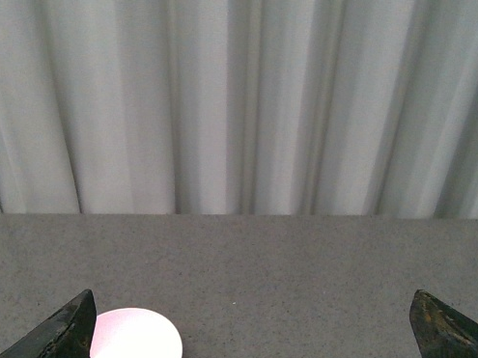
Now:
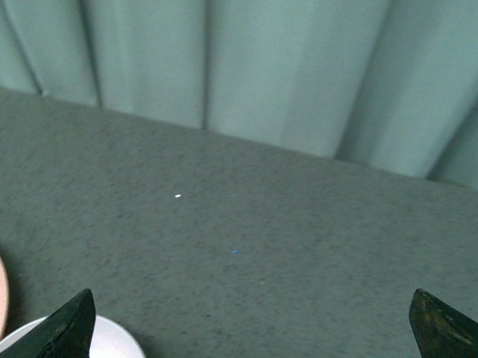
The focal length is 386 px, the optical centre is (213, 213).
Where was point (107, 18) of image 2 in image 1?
[0, 150]
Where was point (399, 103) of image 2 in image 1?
[199, 171]
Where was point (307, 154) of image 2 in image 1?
[155, 216]
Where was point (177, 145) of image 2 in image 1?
[61, 226]
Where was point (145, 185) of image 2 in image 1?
[38, 253]
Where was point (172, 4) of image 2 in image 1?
[41, 135]
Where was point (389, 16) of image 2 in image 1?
[173, 124]
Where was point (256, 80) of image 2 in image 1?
[107, 173]
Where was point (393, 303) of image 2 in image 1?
[208, 283]
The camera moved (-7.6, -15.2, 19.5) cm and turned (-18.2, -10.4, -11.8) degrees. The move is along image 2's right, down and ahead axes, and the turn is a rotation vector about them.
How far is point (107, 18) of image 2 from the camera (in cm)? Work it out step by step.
Same point in image 1: (0, 150)
Lens distortion: small
Without the rotation = (0, 150) rotated by (18.2, 10.4, 11.8) degrees = (94, -15)
Disparity in y = -15 - 18 = -33 px
Pixels from centre = -15 - 213 = -228 px
Depth = (focal length * move down - pixels from centre * move ahead) / disparity = (386 * (-15.2) - (-228) * 19.5) / (-33) = (-5867.2 - (-4446)) / (-33) = -1421.2 / (-33) = 43.1 cm
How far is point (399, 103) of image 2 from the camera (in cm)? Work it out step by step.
Same point in image 1: (199, 171)
Lens distortion: small
Without the rotation = (199, 171) rotated by (18.2, 10.4, 11.8) degrees = (295, 42)
Disparity in x = 295 - 399 = -104 px
Pixels from centre = 295 - 213 = 82 px
Depth = (focal length * move right - pixels from centre * move ahead) / disparity = (386 * (-7.6) - 82 * 19.5) / (-104) = (-2933.6 - 1599) / (-104) = -4532.6 / (-104) = 43.6 cm
